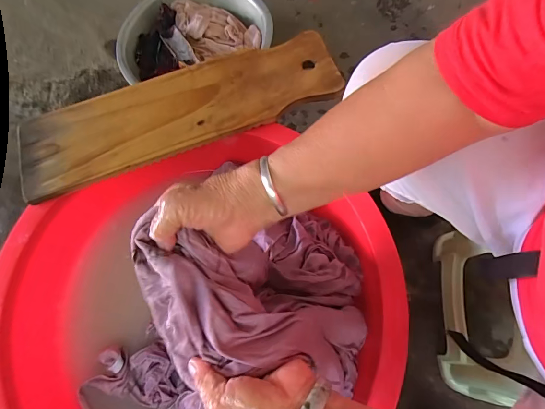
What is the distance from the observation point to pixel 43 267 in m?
0.655

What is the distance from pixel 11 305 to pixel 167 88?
46.8cm

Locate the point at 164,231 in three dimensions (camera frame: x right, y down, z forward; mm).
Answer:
(-94, 23, 300)

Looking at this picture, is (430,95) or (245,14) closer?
(430,95)

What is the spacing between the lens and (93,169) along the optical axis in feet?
1.980

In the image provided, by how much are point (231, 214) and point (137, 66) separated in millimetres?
680

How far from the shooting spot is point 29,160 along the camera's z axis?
612 millimetres

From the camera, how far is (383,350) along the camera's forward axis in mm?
579

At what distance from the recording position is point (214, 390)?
0.896 feet

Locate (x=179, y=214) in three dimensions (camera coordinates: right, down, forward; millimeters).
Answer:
(-79, 8, 296)

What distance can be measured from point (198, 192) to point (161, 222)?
4.0 centimetres

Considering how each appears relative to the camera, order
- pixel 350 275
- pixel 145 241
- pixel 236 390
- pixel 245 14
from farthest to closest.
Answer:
1. pixel 245 14
2. pixel 350 275
3. pixel 145 241
4. pixel 236 390

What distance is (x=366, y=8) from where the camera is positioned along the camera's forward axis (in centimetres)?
95.9

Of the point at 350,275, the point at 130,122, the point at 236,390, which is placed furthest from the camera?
the point at 130,122

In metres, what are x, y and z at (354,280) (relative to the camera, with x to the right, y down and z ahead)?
(0.138, 0.128, 0.583)

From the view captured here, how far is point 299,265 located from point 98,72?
0.736 meters

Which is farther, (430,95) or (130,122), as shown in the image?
(130,122)

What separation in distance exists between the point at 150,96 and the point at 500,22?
0.578 meters

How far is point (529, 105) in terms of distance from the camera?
0.754 ft

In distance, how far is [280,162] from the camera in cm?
29.7

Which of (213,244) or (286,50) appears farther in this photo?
(286,50)

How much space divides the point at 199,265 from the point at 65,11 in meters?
0.999

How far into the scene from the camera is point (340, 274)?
0.566m
